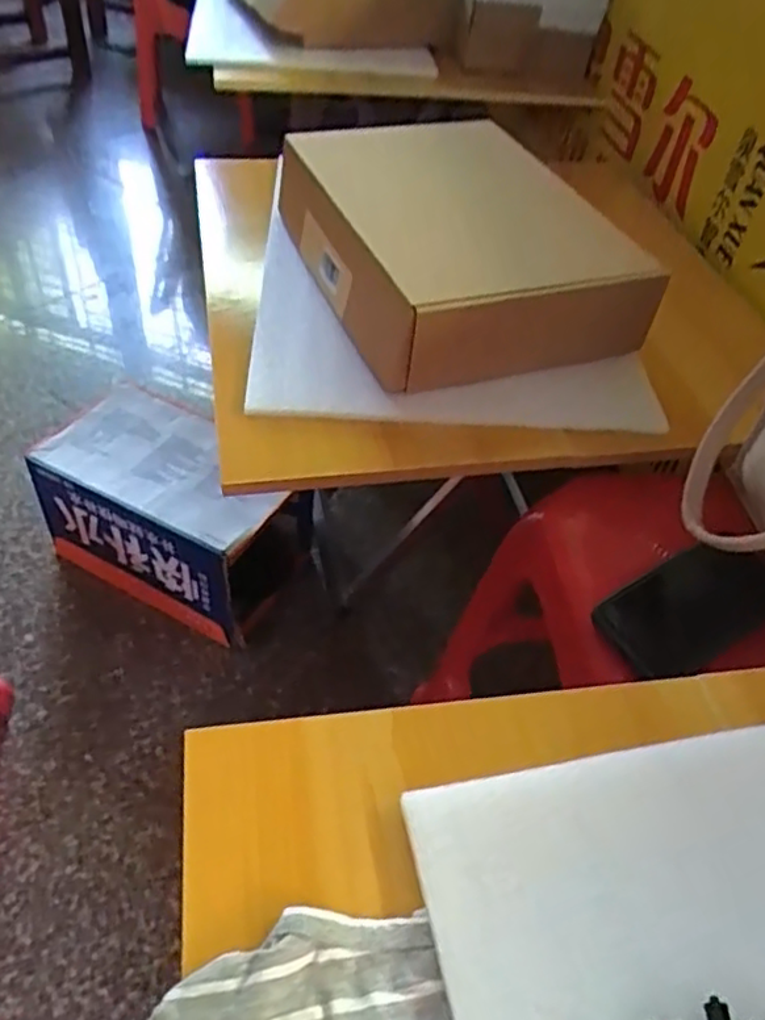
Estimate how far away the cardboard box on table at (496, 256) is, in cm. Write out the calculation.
Endpoints: (305, 265), (663, 268)
True size ≈ 36.5 cm
Size in the image = sqrt((663 - 305)^2 + (268 - 265)^2) = 358 px
Focal length ≈ 750 px
Depth = focal length * true size / size in the image = 750 * 36.5 / 358 = 76.5 cm
